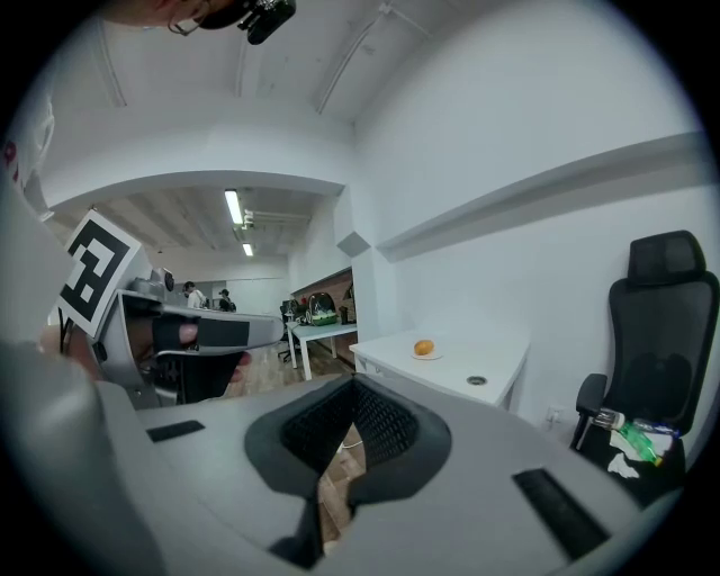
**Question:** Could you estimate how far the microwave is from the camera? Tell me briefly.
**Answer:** This photo doesn't show any microwave.

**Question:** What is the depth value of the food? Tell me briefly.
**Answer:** Estimated at 0.73 m.

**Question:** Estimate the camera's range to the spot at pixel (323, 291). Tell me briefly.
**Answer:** 3.35 m or so.

